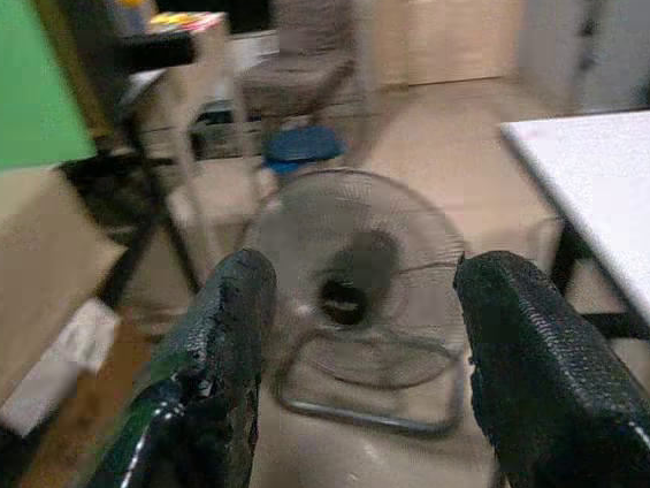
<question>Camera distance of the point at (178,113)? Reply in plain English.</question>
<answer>I'd say 0.903 m.</answer>
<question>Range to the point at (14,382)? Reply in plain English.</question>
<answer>Approximately 0.432 m.</answer>
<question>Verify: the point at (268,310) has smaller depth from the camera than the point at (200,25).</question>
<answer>Yes</answer>
